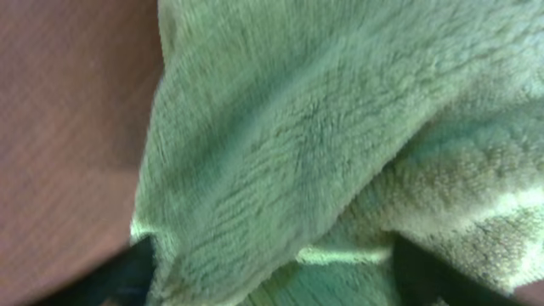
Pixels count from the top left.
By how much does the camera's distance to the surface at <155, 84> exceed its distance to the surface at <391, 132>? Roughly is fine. 3 cm
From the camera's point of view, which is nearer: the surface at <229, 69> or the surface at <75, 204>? the surface at <229, 69>
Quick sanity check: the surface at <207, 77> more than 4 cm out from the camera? yep
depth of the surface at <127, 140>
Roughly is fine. 13 cm
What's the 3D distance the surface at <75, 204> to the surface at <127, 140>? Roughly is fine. 4 cm
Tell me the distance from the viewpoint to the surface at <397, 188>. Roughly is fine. 10 cm
